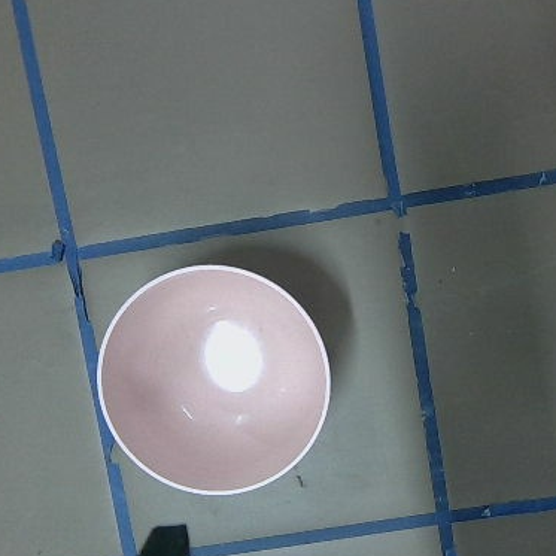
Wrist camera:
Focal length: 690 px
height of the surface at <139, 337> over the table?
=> about 0.030 m
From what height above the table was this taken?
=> about 0.498 m
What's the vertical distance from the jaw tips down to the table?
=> about 0.344 m
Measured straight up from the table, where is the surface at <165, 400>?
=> about 0.016 m
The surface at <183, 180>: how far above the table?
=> about 0.000 m
